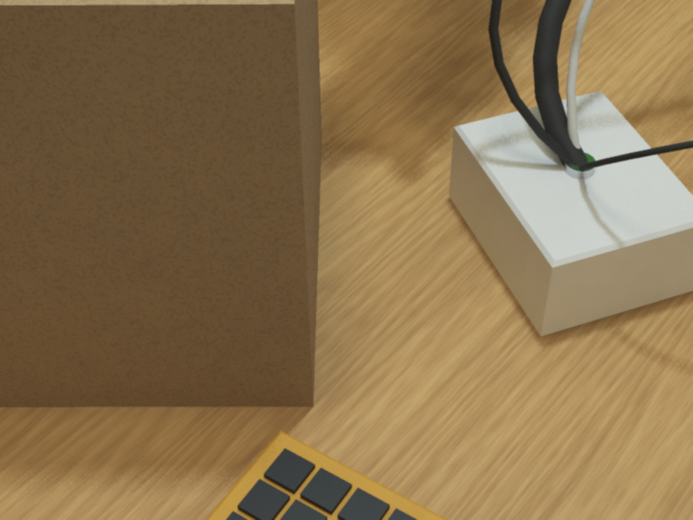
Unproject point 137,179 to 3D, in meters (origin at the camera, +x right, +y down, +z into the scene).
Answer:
(-0.080, -0.031, 0.440)

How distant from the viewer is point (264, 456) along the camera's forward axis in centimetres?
50.4

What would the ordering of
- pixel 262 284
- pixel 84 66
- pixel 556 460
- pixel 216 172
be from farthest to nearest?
pixel 556 460, pixel 262 284, pixel 216 172, pixel 84 66

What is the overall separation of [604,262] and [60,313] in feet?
0.827

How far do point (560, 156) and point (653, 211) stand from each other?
5.3 cm

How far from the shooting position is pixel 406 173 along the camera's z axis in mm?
658

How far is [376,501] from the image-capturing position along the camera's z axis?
48.3 cm

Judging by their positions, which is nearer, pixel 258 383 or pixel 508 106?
pixel 258 383

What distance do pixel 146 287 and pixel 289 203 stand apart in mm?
78

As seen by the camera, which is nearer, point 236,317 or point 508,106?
point 236,317

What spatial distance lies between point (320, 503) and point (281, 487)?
0.78 inches

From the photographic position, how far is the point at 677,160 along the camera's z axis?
0.664 m

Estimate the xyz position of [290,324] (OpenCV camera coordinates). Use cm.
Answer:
(-2.4, 2.8, 49.9)

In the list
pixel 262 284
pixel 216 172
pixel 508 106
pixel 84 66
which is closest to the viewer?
pixel 84 66

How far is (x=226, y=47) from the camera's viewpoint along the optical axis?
0.397 m

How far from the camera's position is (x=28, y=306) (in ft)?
1.612

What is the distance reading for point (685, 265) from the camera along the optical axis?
57.0 centimetres

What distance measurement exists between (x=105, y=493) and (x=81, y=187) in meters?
0.146

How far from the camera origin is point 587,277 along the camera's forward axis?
54.8cm

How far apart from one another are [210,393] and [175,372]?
0.069ft

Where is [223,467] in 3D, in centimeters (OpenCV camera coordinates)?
(-5.6, 9.4, 51.6)

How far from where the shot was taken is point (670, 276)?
57.2 cm
